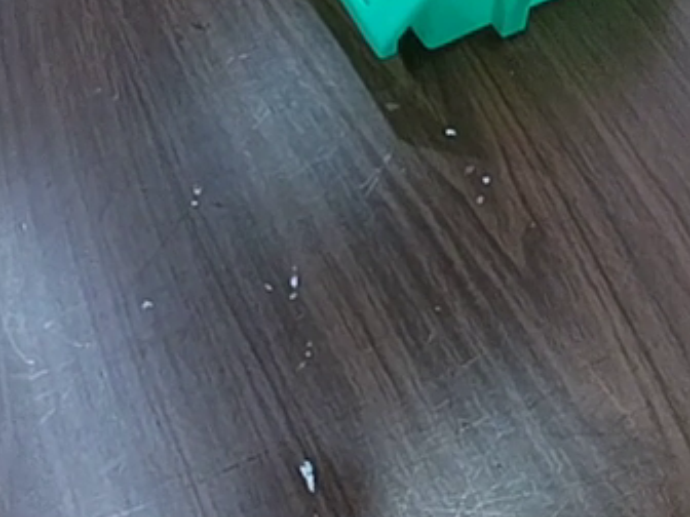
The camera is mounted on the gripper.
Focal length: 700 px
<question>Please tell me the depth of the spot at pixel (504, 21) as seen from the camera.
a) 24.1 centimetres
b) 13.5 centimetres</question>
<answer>a)</answer>
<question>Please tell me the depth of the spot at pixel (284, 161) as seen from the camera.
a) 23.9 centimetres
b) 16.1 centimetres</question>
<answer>a)</answer>
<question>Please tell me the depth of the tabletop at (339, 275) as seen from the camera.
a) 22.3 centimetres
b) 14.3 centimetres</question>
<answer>a)</answer>
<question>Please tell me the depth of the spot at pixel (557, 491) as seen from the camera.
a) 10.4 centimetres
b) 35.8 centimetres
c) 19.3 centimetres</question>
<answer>c)</answer>
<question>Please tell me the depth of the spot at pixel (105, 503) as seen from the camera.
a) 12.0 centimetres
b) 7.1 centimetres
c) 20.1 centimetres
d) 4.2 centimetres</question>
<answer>c)</answer>
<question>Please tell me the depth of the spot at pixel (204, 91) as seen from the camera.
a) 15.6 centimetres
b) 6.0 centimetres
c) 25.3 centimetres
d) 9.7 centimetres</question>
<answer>c)</answer>
